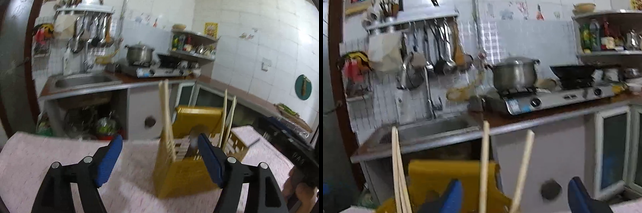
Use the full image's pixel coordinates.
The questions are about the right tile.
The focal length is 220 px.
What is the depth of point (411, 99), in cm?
126.7
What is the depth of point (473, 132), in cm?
89.5
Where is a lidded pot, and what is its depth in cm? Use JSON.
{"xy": [514, 74], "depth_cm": 112.0}
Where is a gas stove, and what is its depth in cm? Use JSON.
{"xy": [548, 99], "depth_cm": 107.3}
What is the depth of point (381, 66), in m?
1.05
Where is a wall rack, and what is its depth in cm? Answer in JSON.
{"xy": [413, 17], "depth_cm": 110.6}
